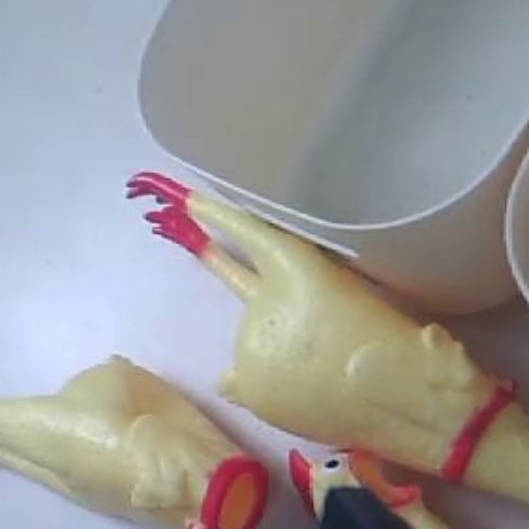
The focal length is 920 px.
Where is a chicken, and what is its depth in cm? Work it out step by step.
Pixel: (120, 443)
Edge pixels: (67, 496), (127, 361)
Size in the image = sqrt((127 - 67)**2 + (496 - 361)**2) = 148 px
Actual size ~ 7.8 cm
Distance from the camera = focal length * actual size / size in the image = 920 * 7.8 / 148 = 48.5 cm
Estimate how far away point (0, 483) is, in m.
0.580
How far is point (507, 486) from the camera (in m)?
0.395
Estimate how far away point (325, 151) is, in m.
0.535
